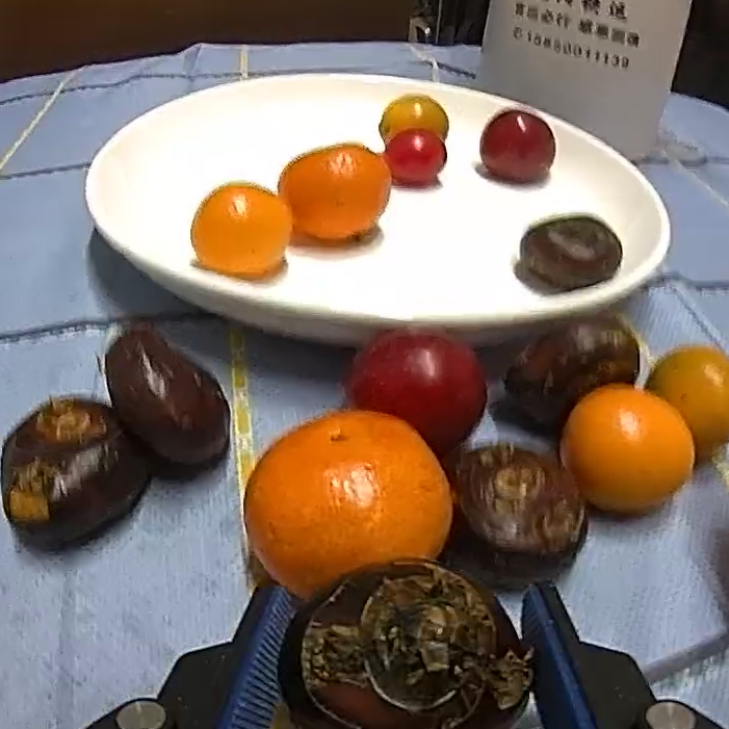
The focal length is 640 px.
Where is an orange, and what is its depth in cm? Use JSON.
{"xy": [346, 493], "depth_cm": 13.1}
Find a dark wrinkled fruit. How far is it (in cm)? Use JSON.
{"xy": [75, 470], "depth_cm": 14.5}
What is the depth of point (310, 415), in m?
0.20
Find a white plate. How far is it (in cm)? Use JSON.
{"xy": [439, 263], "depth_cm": 25.4}
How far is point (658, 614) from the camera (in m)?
0.16
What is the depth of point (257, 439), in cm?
18.8
